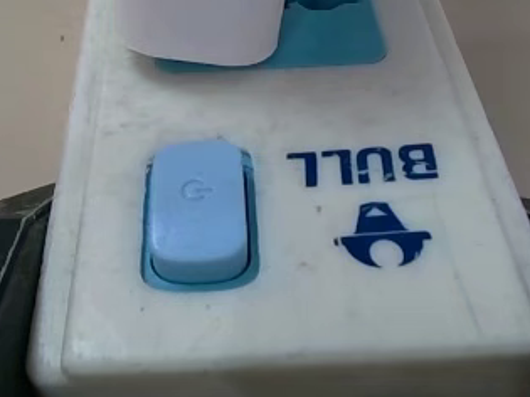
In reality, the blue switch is 11 millimeters wide.
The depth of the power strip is 66 millimeters.
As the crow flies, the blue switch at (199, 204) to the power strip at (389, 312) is 23 millimeters.
